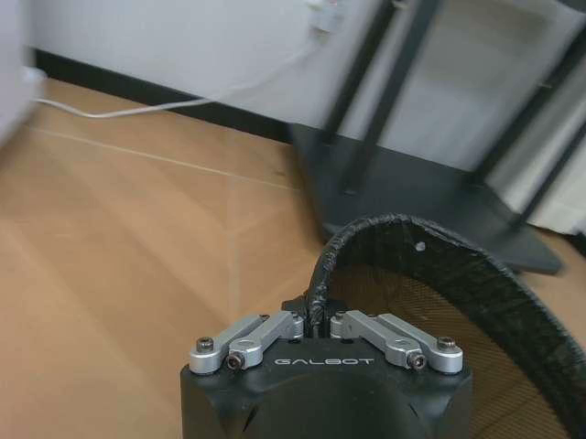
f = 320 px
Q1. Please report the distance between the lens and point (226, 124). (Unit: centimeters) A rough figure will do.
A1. 67 cm from the camera.

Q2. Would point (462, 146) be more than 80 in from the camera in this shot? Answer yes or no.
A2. No

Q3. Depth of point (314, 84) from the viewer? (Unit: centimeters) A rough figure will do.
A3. 69 cm, roughly.

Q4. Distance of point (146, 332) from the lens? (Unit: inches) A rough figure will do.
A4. The camera is 13 in from point (146, 332).

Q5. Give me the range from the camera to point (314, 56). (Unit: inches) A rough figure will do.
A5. I'd estimate 26 in.

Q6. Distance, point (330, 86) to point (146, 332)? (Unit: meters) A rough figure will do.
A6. ~0.60 m

